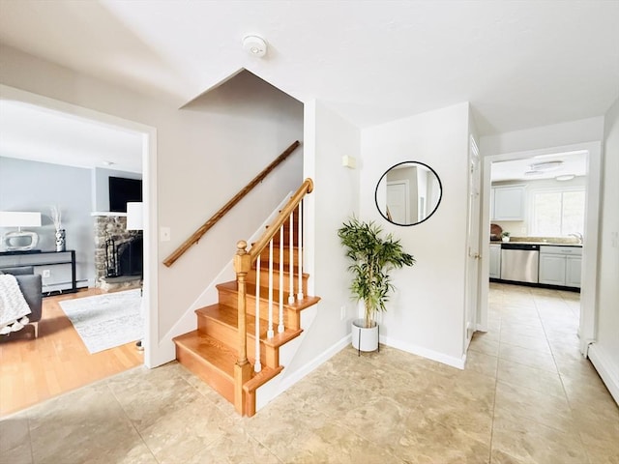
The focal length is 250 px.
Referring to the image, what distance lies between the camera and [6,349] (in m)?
2.47

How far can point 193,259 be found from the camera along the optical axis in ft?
8.06

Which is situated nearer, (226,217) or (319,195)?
(319,195)

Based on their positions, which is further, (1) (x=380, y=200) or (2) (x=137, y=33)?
(1) (x=380, y=200)

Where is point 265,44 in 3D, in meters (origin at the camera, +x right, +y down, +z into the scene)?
(-0.26, -1.09, 1.48)

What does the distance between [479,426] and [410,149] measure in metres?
2.22

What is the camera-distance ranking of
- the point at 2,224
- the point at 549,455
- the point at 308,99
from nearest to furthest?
the point at 549,455 < the point at 308,99 < the point at 2,224

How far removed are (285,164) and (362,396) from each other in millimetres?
2745

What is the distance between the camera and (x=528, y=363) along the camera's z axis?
2.31m

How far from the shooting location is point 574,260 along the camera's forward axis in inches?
186

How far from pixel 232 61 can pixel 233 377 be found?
2119 mm

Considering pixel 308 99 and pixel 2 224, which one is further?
pixel 2 224

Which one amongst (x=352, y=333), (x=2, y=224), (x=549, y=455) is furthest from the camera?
(x=2, y=224)

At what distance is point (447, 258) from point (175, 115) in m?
2.78

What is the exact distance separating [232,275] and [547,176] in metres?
6.54

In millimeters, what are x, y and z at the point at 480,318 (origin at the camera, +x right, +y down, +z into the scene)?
(2074, 1052, 3084)

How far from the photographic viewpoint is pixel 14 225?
3.98m

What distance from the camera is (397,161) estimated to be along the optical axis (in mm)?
2570

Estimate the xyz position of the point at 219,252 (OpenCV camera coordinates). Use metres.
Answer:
(-0.95, 0.22, 2.67)

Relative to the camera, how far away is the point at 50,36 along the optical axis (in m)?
1.42

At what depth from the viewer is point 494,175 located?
17.5 feet

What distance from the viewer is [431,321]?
2.39 m

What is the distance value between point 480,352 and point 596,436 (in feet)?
3.38
